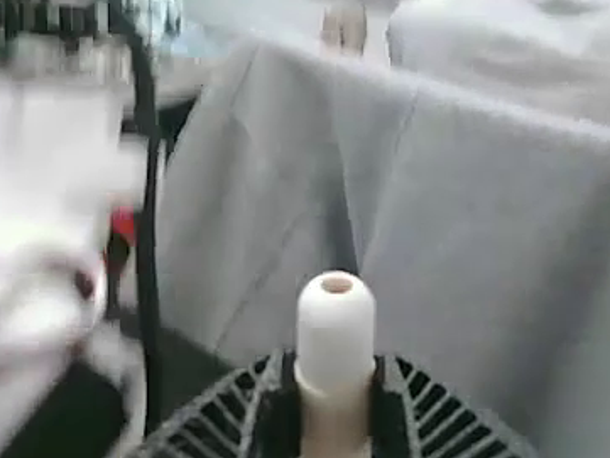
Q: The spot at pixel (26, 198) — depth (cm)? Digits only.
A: 15.5
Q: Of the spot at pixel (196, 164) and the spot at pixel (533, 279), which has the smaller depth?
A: spot at pixel (533, 279)
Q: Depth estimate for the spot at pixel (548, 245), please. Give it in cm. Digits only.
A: 51.6
